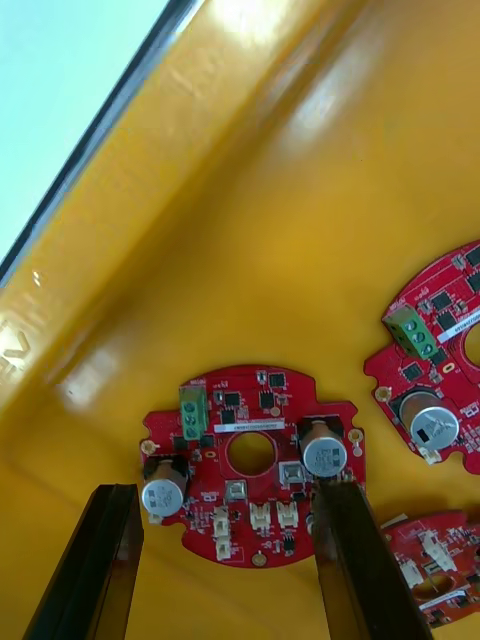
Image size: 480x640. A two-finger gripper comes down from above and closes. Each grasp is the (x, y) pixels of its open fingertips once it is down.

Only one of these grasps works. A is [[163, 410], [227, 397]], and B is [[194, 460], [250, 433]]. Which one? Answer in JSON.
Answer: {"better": "A", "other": "misses"}

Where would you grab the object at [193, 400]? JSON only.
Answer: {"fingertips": [[159, 414], [233, 399]]}

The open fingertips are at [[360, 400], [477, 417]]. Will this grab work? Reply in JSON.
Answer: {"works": true}

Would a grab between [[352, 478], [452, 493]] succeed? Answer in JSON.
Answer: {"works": false, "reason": "misses"}

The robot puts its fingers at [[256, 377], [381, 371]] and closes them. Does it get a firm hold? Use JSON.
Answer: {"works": false, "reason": "misses"}

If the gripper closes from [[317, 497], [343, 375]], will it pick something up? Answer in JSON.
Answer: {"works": true}

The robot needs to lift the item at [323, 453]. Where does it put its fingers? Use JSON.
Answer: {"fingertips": [[273, 447], [370, 428]]}

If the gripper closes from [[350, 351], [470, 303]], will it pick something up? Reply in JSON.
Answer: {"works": true}

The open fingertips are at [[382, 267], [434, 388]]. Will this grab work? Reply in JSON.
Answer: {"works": false, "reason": "blocked"}

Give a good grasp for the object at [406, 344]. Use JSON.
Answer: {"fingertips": [[370, 353], [451, 306]]}

